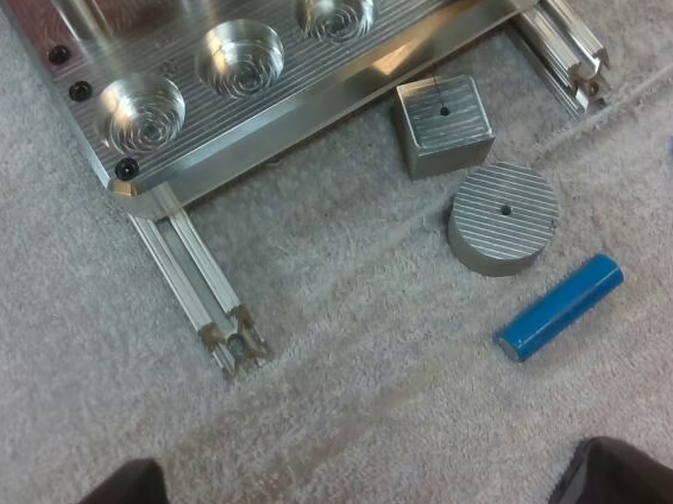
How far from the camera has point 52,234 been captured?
378 mm

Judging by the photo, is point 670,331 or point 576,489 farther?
point 670,331

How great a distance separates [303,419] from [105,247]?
0.443ft

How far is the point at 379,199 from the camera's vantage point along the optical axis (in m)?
0.376

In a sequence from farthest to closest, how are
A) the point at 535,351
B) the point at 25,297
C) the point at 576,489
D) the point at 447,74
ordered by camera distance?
1. the point at 447,74
2. the point at 25,297
3. the point at 535,351
4. the point at 576,489

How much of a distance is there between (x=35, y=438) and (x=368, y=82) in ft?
0.764

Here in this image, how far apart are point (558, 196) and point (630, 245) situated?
43mm

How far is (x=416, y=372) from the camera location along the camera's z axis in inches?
13.65

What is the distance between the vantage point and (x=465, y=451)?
334mm

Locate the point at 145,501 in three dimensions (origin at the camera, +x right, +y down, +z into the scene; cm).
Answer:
(-2.3, 3.0, 8.7)

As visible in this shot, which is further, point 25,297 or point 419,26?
point 25,297

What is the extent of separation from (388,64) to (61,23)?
0.154 meters

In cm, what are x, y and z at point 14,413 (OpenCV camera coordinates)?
(-15.4, 7.7, 34.9)

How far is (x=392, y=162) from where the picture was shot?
0.383 m

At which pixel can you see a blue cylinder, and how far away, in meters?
(560, 307), 0.340 meters

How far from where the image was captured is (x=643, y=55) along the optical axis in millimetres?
396

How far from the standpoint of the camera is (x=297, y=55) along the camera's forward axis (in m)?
0.340

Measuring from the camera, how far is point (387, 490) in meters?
0.330

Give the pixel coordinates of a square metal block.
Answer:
(441, 123)

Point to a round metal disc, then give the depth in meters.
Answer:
(501, 213), 0.342 meters
